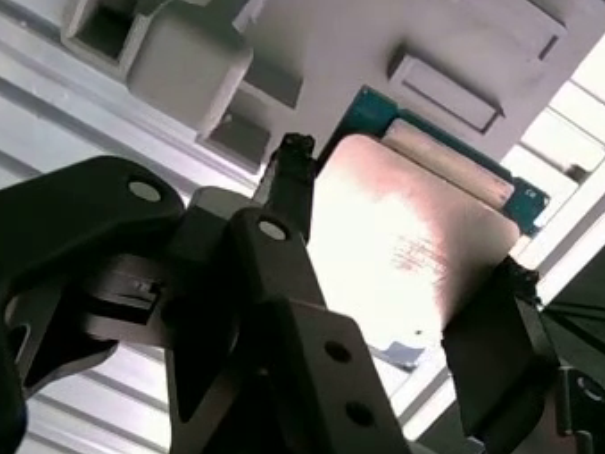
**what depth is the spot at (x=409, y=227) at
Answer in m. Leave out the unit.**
0.145

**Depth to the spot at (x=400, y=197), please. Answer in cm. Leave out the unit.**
14.1

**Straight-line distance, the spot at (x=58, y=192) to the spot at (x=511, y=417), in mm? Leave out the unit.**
83

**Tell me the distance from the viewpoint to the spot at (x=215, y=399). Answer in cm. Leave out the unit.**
9.7

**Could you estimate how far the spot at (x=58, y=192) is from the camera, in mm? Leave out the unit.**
99

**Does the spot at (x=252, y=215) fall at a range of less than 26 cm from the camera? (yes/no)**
Yes

